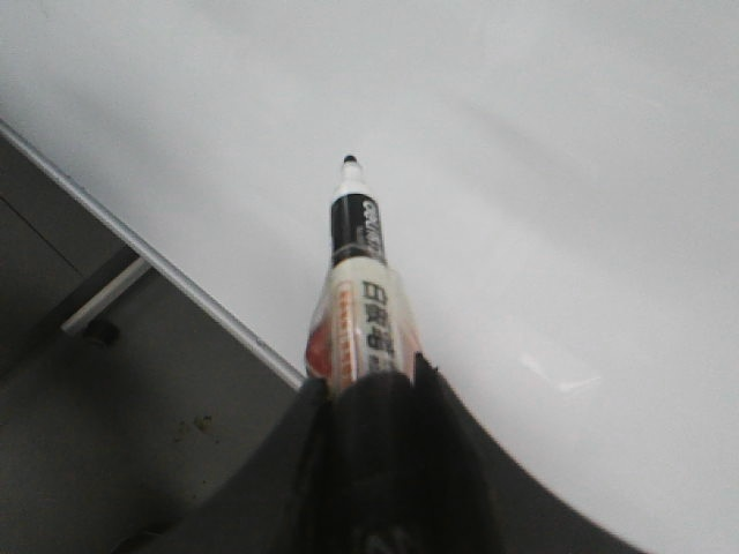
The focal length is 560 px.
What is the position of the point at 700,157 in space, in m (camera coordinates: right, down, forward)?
(0.145, -0.048, 0.254)

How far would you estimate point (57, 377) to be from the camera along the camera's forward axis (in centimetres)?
108.5

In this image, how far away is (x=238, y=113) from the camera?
38.2 centimetres

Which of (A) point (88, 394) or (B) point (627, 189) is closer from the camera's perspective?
(B) point (627, 189)

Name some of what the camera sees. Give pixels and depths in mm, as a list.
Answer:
- marker (360, 290): 129 mm
- whiteboard (554, 139): 282 mm

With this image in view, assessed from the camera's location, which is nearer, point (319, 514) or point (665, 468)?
point (319, 514)

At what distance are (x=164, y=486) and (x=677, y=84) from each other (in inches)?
38.97

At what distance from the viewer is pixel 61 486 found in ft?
3.25

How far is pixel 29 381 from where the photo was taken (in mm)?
1087

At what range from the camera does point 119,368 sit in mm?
1077

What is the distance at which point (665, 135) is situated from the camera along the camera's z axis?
259 millimetres

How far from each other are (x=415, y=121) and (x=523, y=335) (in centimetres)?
13.2

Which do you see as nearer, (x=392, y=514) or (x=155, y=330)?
(x=392, y=514)

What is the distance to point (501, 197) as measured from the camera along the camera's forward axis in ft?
0.97

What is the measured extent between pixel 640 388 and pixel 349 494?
0.24 meters

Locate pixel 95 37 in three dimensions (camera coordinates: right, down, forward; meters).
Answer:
(-0.207, -0.169, 0.424)

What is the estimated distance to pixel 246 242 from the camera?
0.38 metres

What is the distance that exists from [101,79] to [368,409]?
0.42 metres
